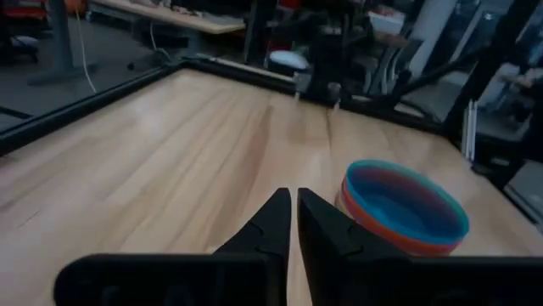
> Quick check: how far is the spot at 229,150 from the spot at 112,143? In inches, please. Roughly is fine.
6 inches
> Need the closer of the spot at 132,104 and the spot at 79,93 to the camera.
the spot at 132,104
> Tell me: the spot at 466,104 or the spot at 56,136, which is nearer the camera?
the spot at 56,136
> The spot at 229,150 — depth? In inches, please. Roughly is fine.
16 inches
